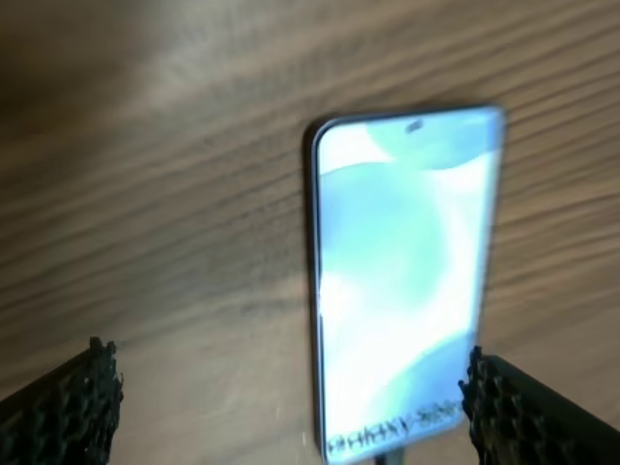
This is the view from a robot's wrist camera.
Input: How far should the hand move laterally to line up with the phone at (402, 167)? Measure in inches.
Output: Looks like 1.5 inches right.
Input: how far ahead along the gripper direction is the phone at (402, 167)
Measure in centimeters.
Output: Around 8.5 centimeters to go.
